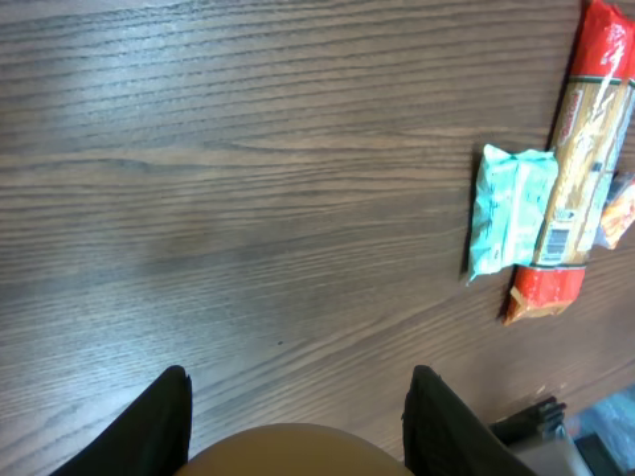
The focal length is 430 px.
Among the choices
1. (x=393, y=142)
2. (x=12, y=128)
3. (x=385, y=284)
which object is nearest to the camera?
(x=12, y=128)

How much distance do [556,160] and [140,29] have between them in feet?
1.16

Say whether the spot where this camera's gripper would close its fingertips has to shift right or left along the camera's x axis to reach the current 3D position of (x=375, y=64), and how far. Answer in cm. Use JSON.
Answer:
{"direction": "right", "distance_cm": 4.7}

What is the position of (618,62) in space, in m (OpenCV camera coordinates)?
(0.263, -0.154, 0.391)

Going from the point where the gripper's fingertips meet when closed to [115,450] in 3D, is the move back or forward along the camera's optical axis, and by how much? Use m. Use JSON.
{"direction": "back", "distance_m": 0.035}

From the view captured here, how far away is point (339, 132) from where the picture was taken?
30.9 centimetres

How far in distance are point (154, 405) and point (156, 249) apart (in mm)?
209

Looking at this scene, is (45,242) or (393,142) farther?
(393,142)

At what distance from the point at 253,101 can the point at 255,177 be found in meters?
0.05

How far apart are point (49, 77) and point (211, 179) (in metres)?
0.10

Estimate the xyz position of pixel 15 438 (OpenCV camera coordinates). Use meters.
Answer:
(-0.193, 0.128, 0.259)

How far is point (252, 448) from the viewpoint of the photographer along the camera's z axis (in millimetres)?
70

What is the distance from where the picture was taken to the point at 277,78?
0.27m

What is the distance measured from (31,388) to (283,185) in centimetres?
20.7

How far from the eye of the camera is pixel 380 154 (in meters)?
0.33

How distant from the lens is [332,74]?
292 millimetres

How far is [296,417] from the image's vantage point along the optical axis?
377 mm

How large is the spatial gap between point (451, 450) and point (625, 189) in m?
0.53

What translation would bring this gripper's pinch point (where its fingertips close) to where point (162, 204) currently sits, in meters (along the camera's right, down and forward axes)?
(-0.090, -0.055, 0.166)

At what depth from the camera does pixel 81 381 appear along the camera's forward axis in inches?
10.61

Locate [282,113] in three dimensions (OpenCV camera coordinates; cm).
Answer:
(-2.4, -8.2, 28.3)

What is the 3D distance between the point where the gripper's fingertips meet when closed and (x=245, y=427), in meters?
0.29

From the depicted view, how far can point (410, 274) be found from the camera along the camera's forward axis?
0.39 metres

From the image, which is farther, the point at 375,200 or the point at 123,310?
the point at 375,200

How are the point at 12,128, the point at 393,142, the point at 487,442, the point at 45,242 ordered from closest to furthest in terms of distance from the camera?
the point at 487,442, the point at 12,128, the point at 45,242, the point at 393,142

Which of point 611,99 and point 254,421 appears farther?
point 611,99

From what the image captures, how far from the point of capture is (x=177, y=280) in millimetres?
282
